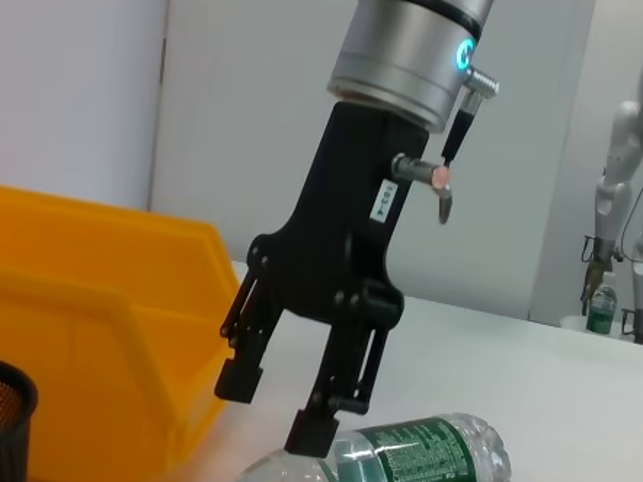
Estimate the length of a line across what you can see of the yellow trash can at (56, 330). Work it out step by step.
True size ≈ 16.7 cm
Endpoints: (31, 475), (80, 203)
Apparent size = √((80 - 31)² + (475 - 203)²) = 276 px
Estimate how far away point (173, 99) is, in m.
0.892
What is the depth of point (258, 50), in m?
0.870
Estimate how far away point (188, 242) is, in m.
0.548
